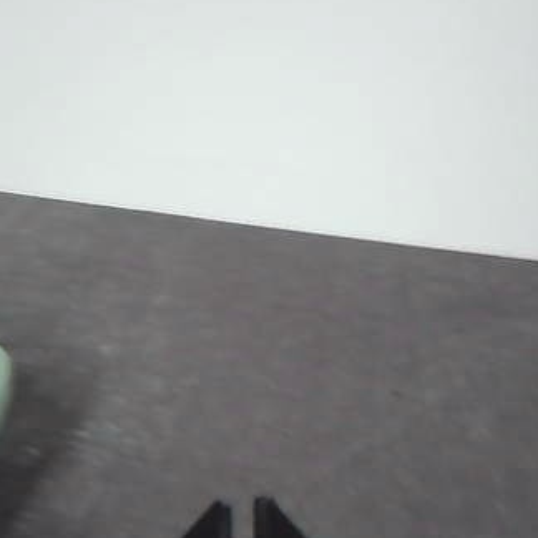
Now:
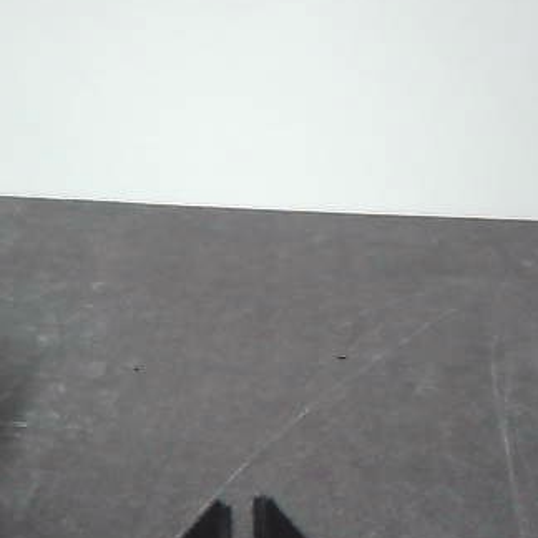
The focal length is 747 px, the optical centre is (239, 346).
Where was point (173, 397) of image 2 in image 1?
[228, 420]
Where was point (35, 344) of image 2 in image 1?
[98, 355]
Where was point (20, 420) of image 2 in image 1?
[81, 430]
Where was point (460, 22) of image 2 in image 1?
out of view
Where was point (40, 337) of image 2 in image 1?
[103, 348]
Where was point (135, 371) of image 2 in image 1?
[192, 390]
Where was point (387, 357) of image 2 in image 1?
[442, 397]
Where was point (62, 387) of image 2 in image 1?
[122, 401]
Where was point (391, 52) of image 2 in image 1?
[466, 89]
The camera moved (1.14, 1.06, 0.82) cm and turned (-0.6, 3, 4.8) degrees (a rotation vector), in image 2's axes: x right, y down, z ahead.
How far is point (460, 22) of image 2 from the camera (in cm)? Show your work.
In image 1: out of view, so can't triangulate
Depth by eye ≈ 63.4 cm
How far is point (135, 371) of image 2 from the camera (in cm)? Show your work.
In image 1: (192, 390)
Lens distortion: small
With the camera's turn undone = (192, 390) rotated by (0.6, -3, -4.8) degrees = (156, 388)
Parallax in x = 156 - 135 = 21 px
Pixels from centre = 156 - 239 = -83 px
Depth = (focal length · move right - pixels from centre · move ahead) / parallax = (747 · 1.14 - (-83) · 0.82) / 21 = (851.58 - (-68.06)) / 21 = 919.64 / 21 = 43.8 cm
